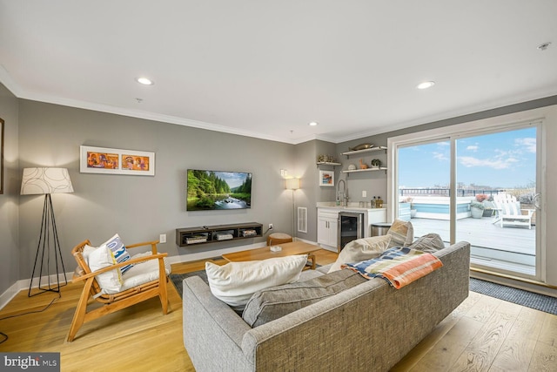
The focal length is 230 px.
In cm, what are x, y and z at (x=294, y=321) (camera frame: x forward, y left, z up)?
(92, -6, -53)

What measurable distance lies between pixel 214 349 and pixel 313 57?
223 centimetres

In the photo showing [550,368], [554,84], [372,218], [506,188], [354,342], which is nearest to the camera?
[354,342]

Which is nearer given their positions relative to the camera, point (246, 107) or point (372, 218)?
point (246, 107)

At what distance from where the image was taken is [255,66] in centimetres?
221

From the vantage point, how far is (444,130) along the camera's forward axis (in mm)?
3580

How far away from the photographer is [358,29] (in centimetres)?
171

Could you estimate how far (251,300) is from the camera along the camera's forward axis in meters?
1.07

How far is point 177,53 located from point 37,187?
215cm

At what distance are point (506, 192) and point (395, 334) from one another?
3.05m

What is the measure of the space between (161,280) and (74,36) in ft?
7.08

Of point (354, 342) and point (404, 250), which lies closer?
point (354, 342)

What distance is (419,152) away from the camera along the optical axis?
4.02 metres

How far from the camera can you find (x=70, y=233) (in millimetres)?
3016

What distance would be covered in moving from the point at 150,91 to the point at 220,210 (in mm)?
2223

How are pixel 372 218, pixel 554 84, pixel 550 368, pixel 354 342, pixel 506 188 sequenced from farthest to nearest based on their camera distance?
pixel 372 218 → pixel 506 188 → pixel 554 84 → pixel 550 368 → pixel 354 342

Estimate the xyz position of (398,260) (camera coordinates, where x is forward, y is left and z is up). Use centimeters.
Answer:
(156, -80, -50)

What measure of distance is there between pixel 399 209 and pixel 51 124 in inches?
212

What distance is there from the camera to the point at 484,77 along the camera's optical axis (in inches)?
95.2

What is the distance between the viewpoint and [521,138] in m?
3.01

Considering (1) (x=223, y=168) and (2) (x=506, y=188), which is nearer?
(2) (x=506, y=188)

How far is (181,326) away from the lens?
2092mm

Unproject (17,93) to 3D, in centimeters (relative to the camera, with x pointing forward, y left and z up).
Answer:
(270, 303, 107)
